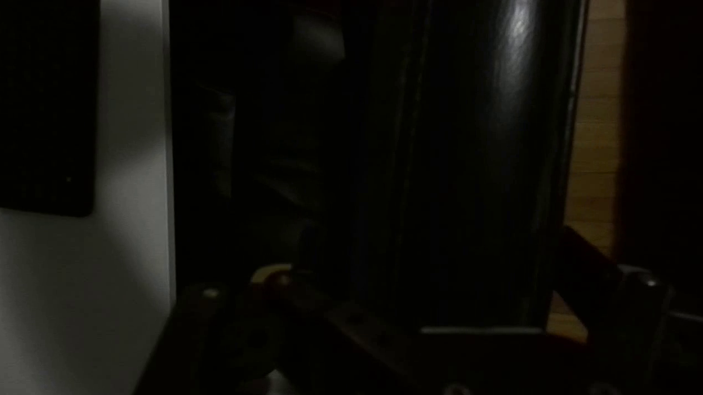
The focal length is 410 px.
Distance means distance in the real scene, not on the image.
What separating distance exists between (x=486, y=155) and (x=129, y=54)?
481 millimetres

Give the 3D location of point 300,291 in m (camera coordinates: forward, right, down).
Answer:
(0.111, -0.014, 0.026)

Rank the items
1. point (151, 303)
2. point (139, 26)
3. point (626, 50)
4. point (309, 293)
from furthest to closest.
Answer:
point (626, 50)
point (151, 303)
point (139, 26)
point (309, 293)

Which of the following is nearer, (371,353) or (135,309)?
(371,353)

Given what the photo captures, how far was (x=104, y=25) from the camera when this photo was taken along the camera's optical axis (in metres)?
0.479

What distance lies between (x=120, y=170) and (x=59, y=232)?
122mm

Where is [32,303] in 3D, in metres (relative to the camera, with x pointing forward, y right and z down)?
(0.541, -0.423, 0.141)

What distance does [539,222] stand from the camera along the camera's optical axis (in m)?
0.139

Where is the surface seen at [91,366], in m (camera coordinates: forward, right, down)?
(0.533, -0.340, 0.222)

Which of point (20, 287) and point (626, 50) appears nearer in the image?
point (20, 287)

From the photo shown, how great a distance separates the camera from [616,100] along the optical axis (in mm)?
1045

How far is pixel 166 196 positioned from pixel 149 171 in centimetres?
3.6

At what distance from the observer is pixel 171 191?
1.633ft

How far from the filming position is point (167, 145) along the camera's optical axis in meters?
0.489

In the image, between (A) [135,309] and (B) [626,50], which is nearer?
(A) [135,309]

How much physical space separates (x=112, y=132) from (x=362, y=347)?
51.4 cm

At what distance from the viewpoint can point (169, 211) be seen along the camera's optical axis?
495mm

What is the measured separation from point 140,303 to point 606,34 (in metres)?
1.176

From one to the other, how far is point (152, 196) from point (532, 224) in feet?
1.529

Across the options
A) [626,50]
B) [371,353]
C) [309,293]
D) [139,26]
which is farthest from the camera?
[626,50]

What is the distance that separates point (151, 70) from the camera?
1.561ft

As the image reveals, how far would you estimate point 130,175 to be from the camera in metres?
0.495

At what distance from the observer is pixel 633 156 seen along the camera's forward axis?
1055 millimetres
